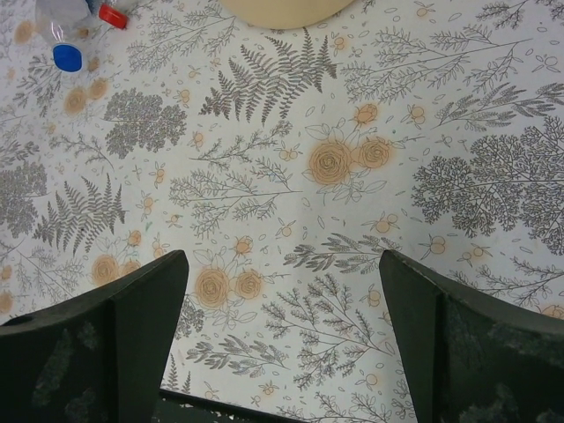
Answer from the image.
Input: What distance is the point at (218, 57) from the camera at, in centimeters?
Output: 38.7 centimeters
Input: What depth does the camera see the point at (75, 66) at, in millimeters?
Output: 429 millimeters
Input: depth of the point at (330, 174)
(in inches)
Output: 12.8 inches
